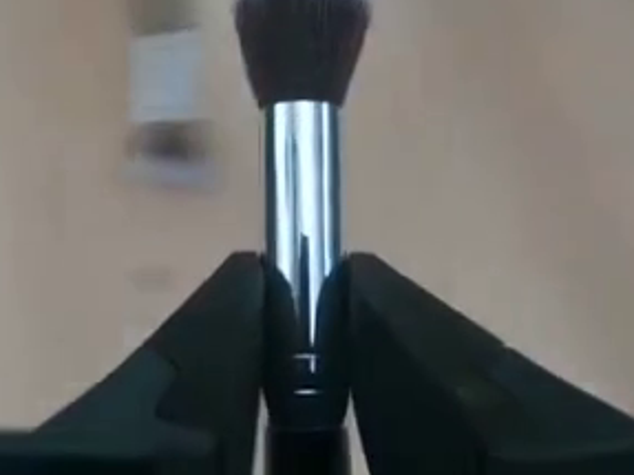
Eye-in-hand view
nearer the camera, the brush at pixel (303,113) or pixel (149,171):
the brush at pixel (303,113)
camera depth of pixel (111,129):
0.298 meters
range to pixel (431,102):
0.312 meters
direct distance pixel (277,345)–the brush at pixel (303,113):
0.032 meters
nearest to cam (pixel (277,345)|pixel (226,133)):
pixel (277,345)
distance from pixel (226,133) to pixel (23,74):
0.098 meters
